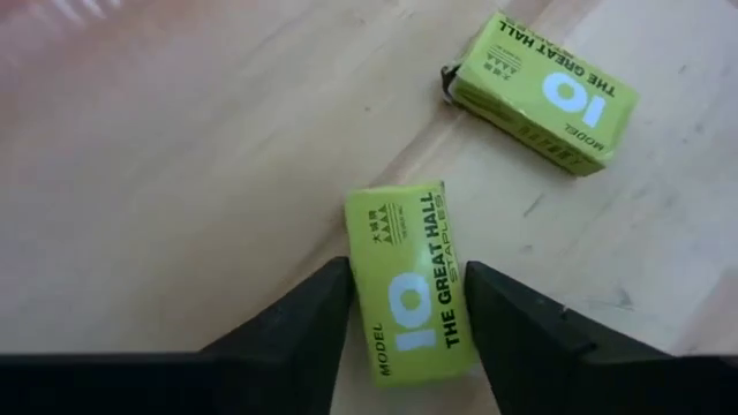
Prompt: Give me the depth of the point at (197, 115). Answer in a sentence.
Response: Looking through the camera, the point at (197, 115) is about 117 mm away.

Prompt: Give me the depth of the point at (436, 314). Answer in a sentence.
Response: Looking through the camera, the point at (436, 314) is about 98 mm away.

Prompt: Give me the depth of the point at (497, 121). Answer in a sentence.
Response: Looking through the camera, the point at (497, 121) is about 124 mm away.

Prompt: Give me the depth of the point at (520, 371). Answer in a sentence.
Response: Looking through the camera, the point at (520, 371) is about 73 mm away.

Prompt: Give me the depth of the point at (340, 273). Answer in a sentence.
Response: Looking through the camera, the point at (340, 273) is about 97 mm away.

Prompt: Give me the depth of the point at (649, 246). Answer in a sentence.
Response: Looking through the camera, the point at (649, 246) is about 131 mm away.

